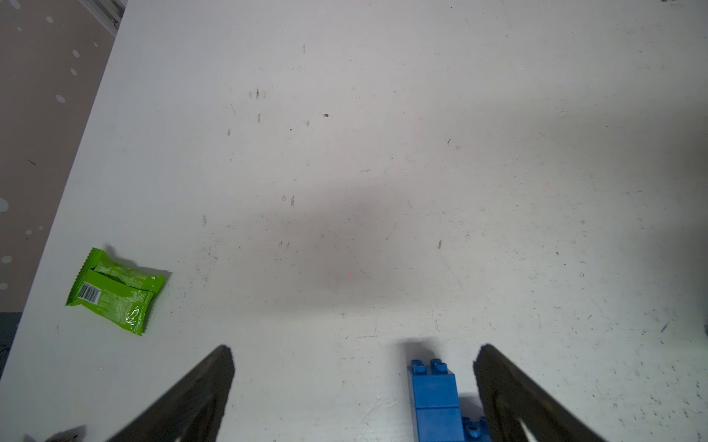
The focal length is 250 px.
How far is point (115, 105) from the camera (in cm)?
33.6
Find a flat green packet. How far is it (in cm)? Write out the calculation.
Position in the image: (116, 291)
Edges: (77, 274), (150, 305)
Apparent size = sqrt((150 - 77)**2 + (305 - 274)**2) = 79 px
Physical size ~ 8.1 cm
Distance = focal length * physical size / apparent size = 250 * 8.1 / 79 = 25.6 cm
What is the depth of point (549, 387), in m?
0.20
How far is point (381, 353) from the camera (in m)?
0.22
